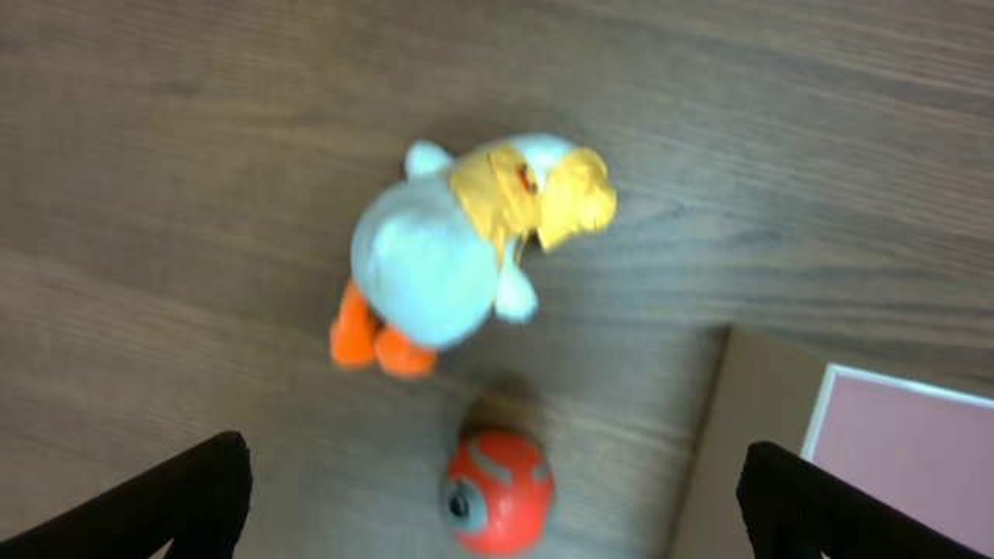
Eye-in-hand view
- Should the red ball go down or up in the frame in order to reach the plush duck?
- up
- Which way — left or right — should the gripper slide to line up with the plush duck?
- left
